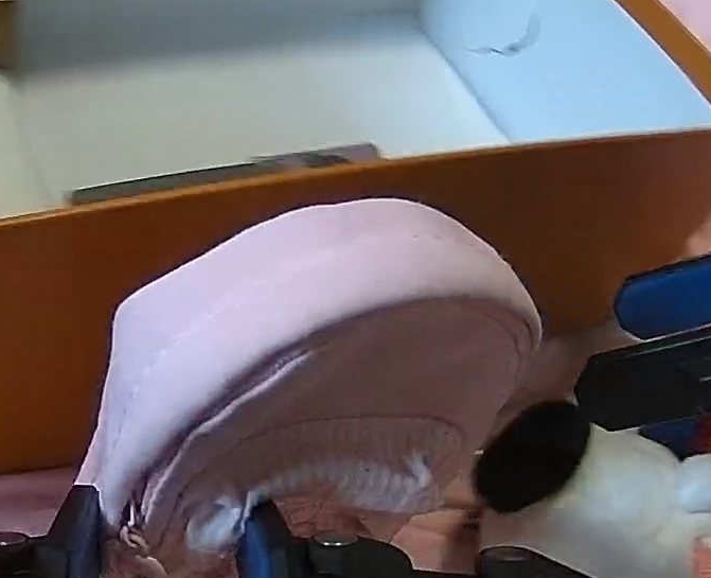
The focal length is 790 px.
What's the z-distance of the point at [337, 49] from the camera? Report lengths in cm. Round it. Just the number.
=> 38
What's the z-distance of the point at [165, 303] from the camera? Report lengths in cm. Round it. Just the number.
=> 11
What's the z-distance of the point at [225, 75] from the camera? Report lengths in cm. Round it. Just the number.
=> 34
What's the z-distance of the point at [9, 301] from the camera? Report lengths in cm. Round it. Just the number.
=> 14
